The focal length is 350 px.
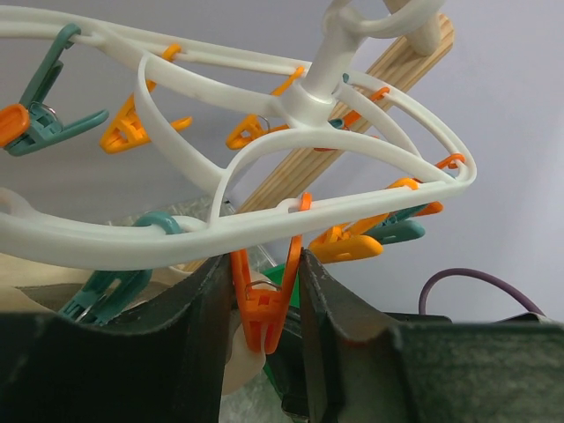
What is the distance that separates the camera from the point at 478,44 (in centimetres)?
64.7

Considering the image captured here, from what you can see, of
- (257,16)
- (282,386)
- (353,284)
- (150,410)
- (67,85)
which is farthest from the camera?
(353,284)

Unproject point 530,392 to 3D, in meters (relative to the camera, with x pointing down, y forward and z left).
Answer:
(0.016, 0.030, -0.022)

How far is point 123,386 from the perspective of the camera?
0.176ft

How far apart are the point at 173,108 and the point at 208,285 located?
1.600ft

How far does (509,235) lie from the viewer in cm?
68.2

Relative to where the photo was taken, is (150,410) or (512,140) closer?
(150,410)

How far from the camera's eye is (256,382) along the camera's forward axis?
2.092ft

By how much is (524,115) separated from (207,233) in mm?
728

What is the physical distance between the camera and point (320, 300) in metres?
0.090

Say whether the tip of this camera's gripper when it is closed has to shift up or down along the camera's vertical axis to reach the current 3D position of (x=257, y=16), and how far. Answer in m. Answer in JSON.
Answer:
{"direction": "up", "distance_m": 0.302}

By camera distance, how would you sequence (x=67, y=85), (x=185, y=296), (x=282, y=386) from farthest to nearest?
(x=67, y=85) → (x=282, y=386) → (x=185, y=296)

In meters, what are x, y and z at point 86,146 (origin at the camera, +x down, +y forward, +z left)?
(-0.090, 0.461, 0.261)

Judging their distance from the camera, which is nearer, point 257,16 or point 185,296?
point 185,296

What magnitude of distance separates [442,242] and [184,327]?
775 millimetres

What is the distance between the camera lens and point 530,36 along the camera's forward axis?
600 mm

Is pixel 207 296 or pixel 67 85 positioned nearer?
pixel 207 296

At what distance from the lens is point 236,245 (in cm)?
11.4

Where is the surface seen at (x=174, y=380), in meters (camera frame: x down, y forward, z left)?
(0.033, 0.068, 0.021)

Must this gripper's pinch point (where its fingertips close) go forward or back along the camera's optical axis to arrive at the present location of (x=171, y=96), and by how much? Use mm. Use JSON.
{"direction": "forward", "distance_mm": 357}

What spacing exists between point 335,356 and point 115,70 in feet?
1.467

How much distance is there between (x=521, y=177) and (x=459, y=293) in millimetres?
275

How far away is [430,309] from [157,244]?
32.60 inches

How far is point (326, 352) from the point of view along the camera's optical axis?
0.200 feet

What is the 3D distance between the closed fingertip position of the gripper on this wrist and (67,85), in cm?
35.7

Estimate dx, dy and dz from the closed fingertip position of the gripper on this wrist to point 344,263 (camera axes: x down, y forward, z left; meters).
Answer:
(0.106, 0.719, -0.166)

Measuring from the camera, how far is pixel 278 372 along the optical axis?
209mm
